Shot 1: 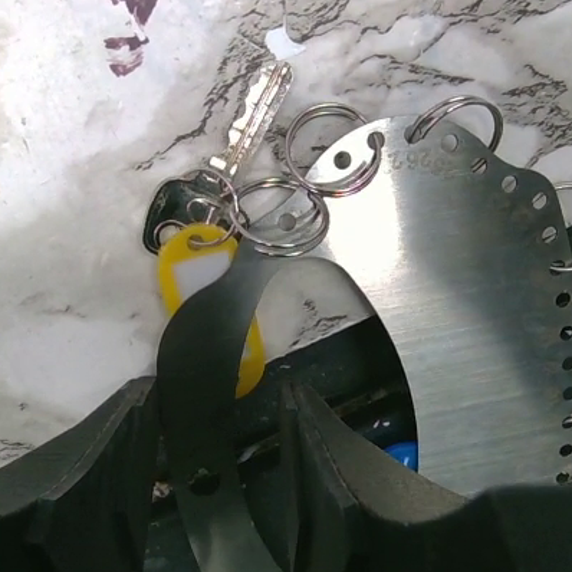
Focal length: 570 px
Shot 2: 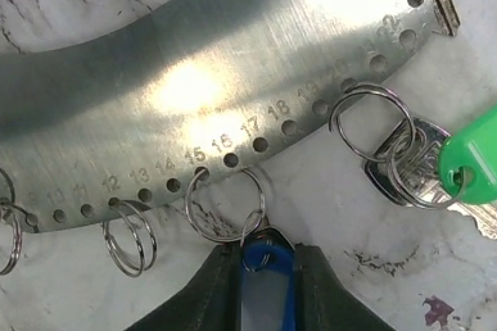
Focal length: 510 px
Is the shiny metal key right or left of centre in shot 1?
Left.
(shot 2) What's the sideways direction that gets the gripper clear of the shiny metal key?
Left.
